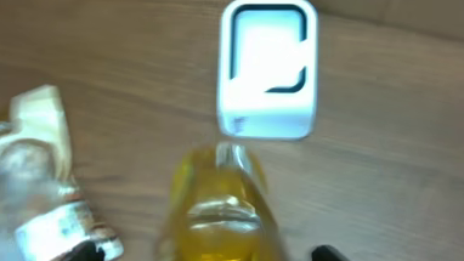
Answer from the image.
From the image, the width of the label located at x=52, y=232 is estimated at 4.1 centimeters.
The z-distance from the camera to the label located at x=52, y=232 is 36.3 centimeters.
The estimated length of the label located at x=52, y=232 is 6.0 centimeters.
